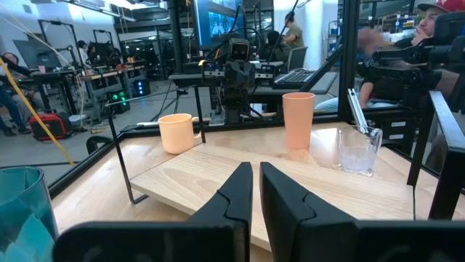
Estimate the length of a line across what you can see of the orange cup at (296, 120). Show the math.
True span: about 6.4 cm
Edge pixels: (285, 120), (312, 120)
Apparent span = 312 - 285 = 27 px
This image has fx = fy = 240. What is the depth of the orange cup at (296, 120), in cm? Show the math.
Distance from the camera = focal length * true span / apparent span = 240 * 6.4 / 27 = 56.9 cm
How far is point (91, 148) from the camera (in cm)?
68.1
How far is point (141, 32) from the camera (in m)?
4.608
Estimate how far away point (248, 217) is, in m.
0.062
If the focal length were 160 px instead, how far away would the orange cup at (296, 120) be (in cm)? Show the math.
Distance from the camera = focal length * true span / apparent span = 160 * 6.4 / 27 = 37.9 cm
